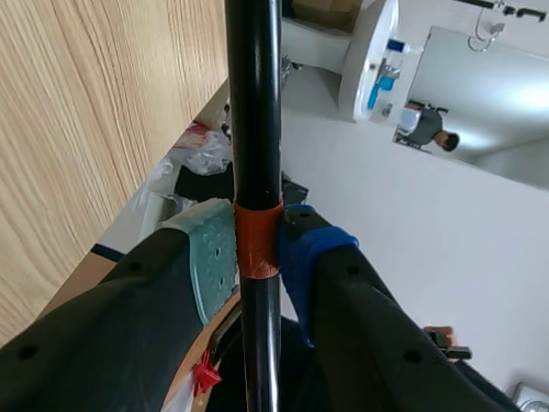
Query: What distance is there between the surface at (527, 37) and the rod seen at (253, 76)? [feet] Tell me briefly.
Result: Close to 7.7ft.
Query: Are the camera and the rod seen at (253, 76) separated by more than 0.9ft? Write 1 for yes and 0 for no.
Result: 0
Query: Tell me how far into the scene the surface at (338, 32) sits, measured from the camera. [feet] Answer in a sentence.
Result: I'd estimate 6.6ft.
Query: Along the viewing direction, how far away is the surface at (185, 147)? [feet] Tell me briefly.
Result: Depth: 5.9ft.
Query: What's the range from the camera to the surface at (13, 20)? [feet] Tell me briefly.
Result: Around 0.6ft.
